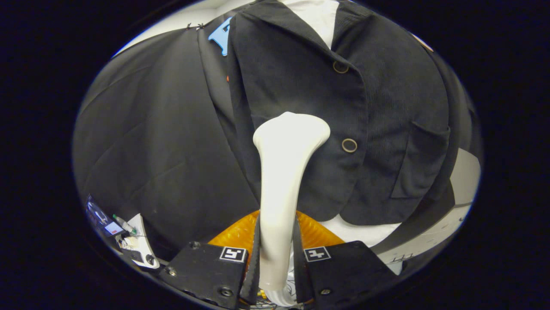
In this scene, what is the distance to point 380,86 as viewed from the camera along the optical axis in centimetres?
11.4

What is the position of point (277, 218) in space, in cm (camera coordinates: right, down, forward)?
(-0.1, 6.1, 10.7)

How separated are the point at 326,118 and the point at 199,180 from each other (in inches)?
34.54

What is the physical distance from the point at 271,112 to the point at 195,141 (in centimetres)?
68.4

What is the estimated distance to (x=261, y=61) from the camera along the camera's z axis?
0.17 metres

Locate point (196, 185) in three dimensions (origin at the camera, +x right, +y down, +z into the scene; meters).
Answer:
(-0.543, 0.217, 0.780)

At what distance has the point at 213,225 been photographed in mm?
951

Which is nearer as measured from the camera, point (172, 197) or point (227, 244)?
point (227, 244)

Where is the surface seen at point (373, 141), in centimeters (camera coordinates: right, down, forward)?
(13.0, -2.4, 15.6)

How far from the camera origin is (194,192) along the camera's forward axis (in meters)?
0.78

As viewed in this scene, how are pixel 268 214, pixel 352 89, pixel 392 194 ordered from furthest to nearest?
pixel 392 194 → pixel 352 89 → pixel 268 214

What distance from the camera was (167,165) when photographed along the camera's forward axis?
0.62 metres

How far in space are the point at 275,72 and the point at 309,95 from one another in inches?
2.70

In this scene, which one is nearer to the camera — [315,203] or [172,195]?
[315,203]

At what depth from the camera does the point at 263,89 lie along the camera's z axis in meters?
0.20

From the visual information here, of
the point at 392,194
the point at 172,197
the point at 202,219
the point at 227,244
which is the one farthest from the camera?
the point at 202,219

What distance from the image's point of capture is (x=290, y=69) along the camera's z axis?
0.16 meters

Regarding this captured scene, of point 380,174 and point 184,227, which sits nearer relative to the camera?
point 380,174

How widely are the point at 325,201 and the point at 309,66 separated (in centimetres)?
24.6

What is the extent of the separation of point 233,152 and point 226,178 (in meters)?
0.23

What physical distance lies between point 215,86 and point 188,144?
1.391 ft

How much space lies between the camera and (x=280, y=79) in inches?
7.00

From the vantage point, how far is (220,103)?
0.70 metres
